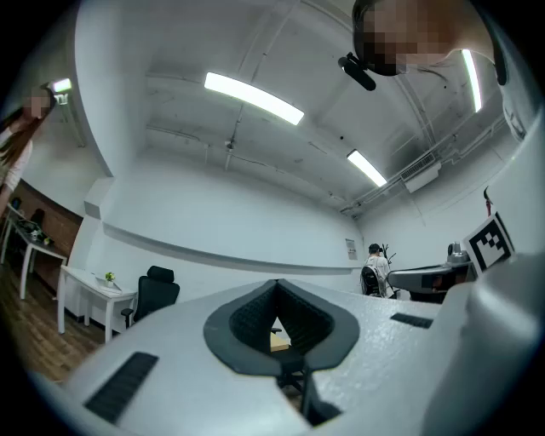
From the lens, the point at (287, 267) is about 2.26 m away.
Looking through the camera, the point at (215, 229) is about 1.86 m away.
Taking depth into account, the point at (287, 267) and the point at (238, 106) are 2.82 m apart.
